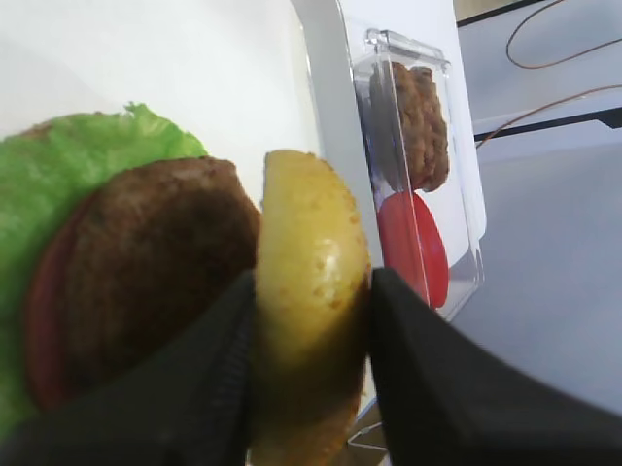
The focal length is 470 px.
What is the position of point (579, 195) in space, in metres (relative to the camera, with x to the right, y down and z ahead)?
(0.777, -0.044, 1.396)

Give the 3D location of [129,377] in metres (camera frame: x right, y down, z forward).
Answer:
(-0.027, 0.025, 0.071)

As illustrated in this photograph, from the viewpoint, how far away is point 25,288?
4.91 inches

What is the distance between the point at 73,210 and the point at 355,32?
220 mm

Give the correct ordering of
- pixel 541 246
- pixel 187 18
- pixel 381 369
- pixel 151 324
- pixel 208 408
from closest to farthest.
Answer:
1. pixel 208 408
2. pixel 381 369
3. pixel 151 324
4. pixel 187 18
5. pixel 541 246

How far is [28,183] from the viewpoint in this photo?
12.8 cm

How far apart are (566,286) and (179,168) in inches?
62.12

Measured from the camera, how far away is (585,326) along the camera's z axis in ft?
4.818

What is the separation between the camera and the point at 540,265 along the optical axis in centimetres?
149.4

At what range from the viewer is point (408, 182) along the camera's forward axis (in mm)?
289

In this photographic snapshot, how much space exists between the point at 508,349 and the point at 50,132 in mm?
1719

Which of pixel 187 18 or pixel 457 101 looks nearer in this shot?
pixel 187 18

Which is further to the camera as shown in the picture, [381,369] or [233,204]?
[233,204]

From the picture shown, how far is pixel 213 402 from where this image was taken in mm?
66

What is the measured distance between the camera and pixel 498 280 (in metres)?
1.574

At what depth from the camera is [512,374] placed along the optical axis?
7.1 centimetres

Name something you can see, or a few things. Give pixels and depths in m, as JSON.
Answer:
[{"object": "brown patty", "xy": [156, 263], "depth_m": 0.128}]

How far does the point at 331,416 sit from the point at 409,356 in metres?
0.032
